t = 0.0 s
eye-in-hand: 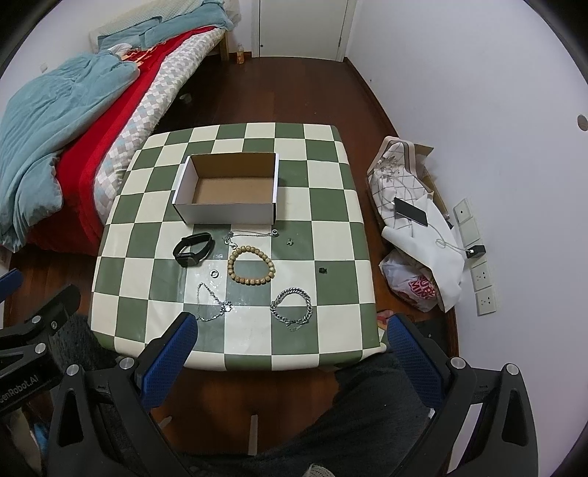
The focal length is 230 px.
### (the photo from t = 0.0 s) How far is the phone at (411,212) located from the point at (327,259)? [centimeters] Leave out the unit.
53.4

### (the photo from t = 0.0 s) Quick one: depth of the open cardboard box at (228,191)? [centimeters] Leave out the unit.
43.8

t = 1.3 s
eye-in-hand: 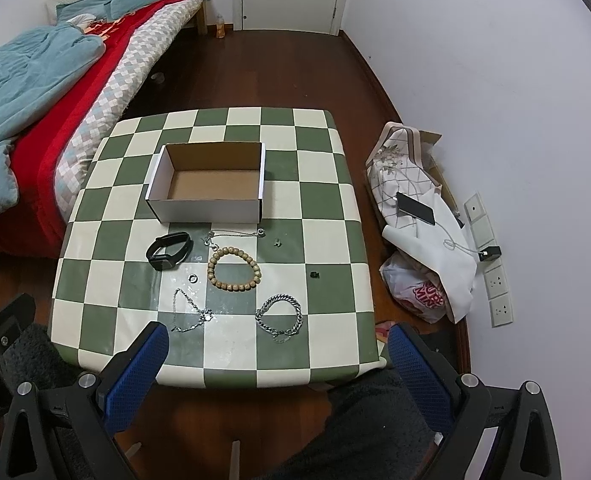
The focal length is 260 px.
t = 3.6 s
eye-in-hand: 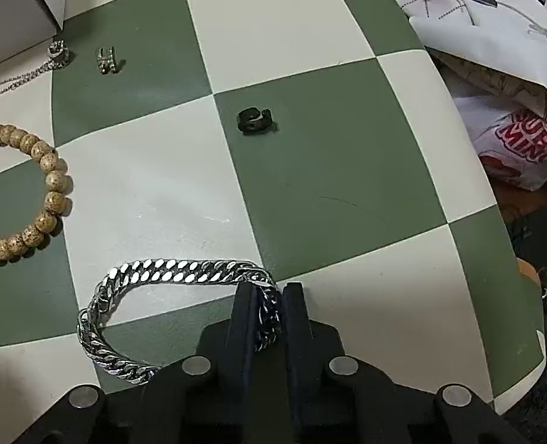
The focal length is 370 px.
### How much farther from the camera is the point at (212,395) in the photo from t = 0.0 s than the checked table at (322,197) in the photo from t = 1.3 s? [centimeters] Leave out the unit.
17.1

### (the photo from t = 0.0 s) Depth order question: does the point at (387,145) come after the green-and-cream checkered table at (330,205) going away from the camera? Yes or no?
Yes.

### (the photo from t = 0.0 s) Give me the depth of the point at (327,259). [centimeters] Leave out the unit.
39.9

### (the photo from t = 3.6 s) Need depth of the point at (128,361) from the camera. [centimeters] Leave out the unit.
12.4

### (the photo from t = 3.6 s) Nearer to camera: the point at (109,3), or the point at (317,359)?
point at (317,359)

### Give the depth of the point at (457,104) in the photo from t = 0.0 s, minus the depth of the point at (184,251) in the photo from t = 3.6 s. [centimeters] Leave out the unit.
46.0

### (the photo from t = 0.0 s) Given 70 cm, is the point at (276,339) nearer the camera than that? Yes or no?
Yes.

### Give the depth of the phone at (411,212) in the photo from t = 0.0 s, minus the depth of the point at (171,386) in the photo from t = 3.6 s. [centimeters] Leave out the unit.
67.3

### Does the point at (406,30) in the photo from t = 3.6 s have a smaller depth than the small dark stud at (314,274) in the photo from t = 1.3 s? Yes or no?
Yes.

